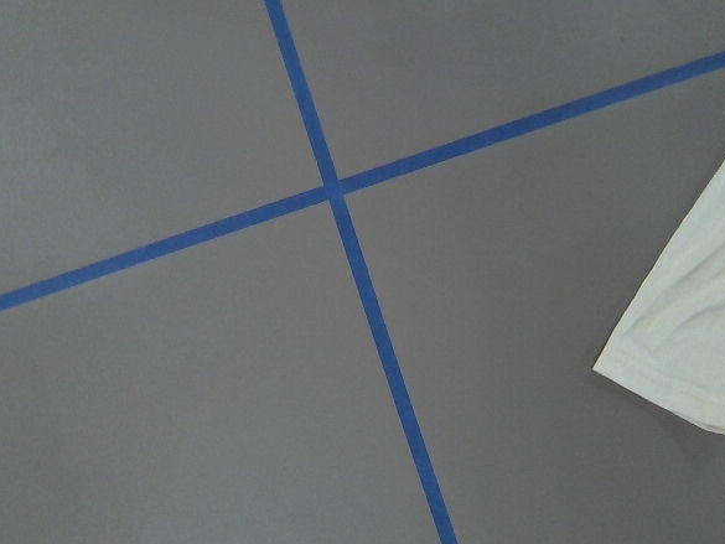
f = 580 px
Prompt: How far is the surface at (79, 196) from me, looking through this camera (cm)?
Response: ~37.2cm.

Prompt: For the log: distance between the surface at (590, 118) and the surface at (79, 196) (cm)?
Response: ~32.7cm.

Prompt: What's the depth to the surface at (143, 198) (cm)?
Response: ~37.0cm.

